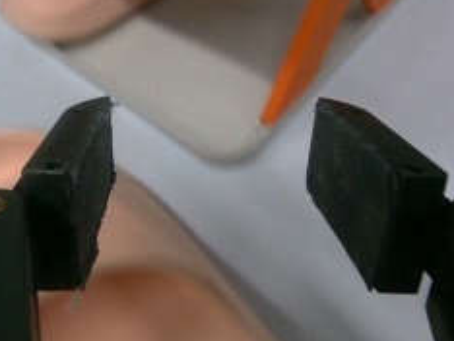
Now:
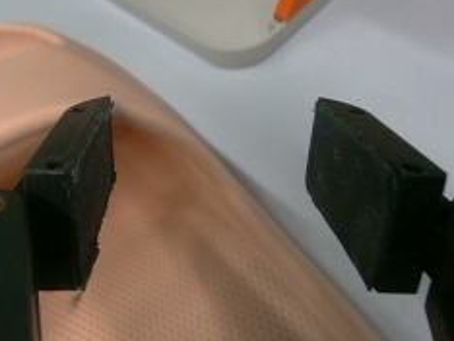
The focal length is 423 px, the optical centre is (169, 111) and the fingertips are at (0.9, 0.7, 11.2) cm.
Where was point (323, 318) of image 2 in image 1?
out of view
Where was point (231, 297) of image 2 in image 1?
out of view
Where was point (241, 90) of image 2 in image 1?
[232, 189]
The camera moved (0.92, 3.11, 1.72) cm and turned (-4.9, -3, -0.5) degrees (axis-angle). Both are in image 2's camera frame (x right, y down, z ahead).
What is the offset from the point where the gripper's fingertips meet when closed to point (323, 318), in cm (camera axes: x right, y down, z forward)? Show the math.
Same point in image 1: out of view, so can't triangulate
Estimated depth ≈ 13.2 cm
Right of the camera = (x − centre x) × depth / focal length = (323 − 169) × 13.2 / 423 = 4.8 cm
Down from the camera = (y − centre y) × depth / focal length = (318 − 111) × 13.2 / 423 = 6.5 cm
From the fingertips = (right, down, depth) − fingertips = (4.8, 6.5, 13.2) − (0.9, 0.7, 11.2) = (3.9, 5.8, 2.0) cm
Is that point where the fingertips would close? no
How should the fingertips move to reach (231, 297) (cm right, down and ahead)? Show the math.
Same point in image 1: out of view, so can't triangulate
Estimated depth ≈ 14.0 cm
Right of the camera = (x − centre x) × depth / focal length = (231 − 169) × 14.0 / 423 = 2.1 cm
Down from the camera = (y − centre y) × depth / focal length = (297 − 111) × 14.0 / 423 = 6.2 cm
From the fingertips = (right, down, depth) − fingertips = (2.1, 6.2, 14.0) − (0.9, 0.7, 11.2) = (1.2, 5.5, 2.8) cm
Is that point where the fingertips would close? no
